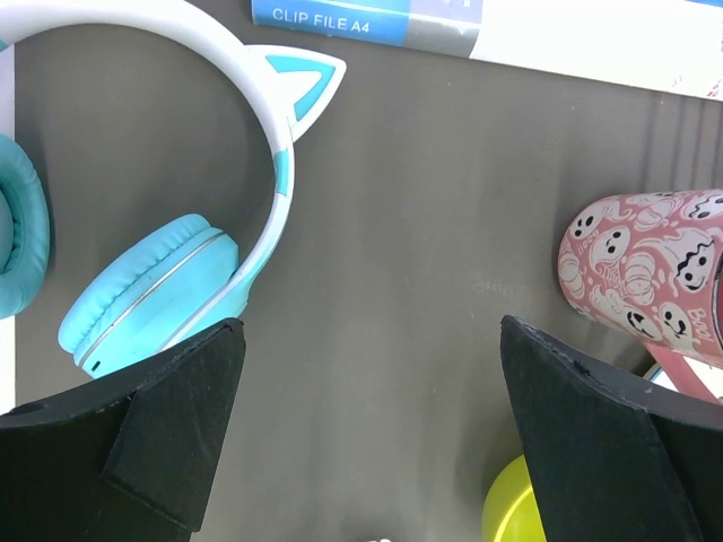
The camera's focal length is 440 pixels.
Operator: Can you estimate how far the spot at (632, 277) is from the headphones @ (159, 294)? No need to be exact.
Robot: Looks like 22 cm.
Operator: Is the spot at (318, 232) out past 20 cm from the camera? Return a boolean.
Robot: true
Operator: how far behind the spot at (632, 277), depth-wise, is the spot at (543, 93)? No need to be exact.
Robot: Looks like 5 cm.
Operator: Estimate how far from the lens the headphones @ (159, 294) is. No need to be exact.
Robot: Close to 18 cm.
